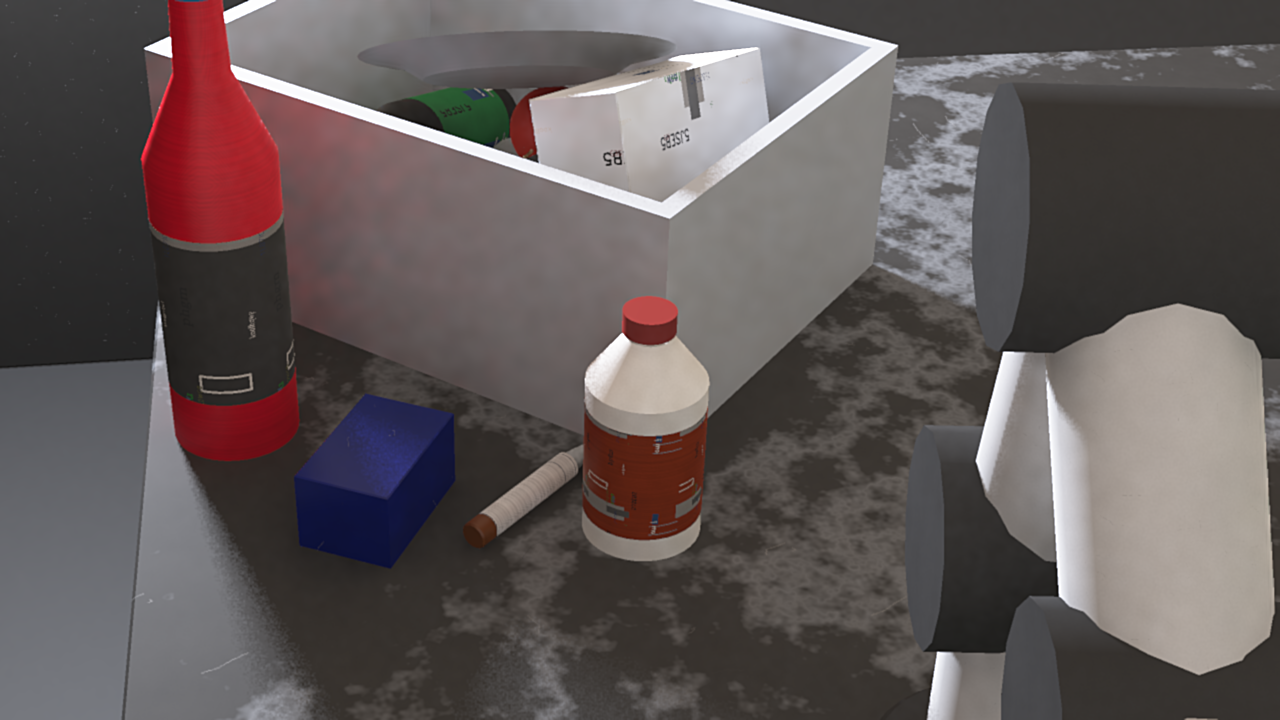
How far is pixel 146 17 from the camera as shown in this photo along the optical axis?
2.479 m

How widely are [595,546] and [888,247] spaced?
0.418 m

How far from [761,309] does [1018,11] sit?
2.977m

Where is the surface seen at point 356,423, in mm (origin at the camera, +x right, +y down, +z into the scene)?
(-164, 37, 1086)

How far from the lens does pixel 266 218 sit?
3.502 ft

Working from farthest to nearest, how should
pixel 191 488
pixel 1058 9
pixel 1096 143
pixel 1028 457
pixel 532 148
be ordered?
1. pixel 1058 9
2. pixel 532 148
3. pixel 191 488
4. pixel 1028 457
5. pixel 1096 143

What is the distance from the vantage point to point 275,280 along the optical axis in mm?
1093

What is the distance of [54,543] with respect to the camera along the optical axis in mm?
2394

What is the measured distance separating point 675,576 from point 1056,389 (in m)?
0.419

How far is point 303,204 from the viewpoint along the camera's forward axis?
47.76 inches

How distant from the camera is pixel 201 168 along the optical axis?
3.392 feet

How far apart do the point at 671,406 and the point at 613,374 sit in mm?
36

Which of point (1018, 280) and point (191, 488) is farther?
point (191, 488)

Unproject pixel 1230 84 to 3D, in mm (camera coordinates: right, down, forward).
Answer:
(519, -242, 1656)

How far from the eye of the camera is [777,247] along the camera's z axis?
1203mm

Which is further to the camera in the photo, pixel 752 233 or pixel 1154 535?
pixel 752 233

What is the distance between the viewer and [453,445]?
1110 millimetres

